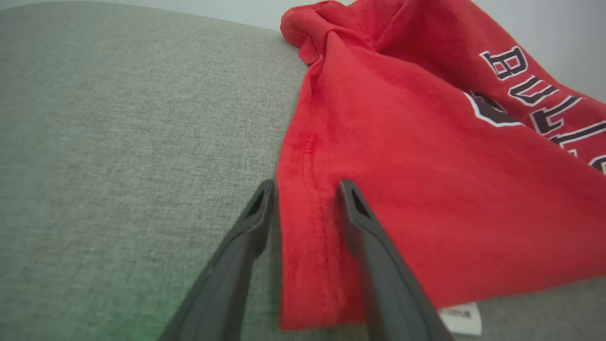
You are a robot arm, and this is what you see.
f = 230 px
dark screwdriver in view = 0.
pixel of the garment = column 426, row 166
the spot at column 103, row 186–the spot at column 75, row 14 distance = 216 mm.
nearest pick (the spot at column 194, row 141, the spot at column 530, row 152) = The spot at column 194, row 141.
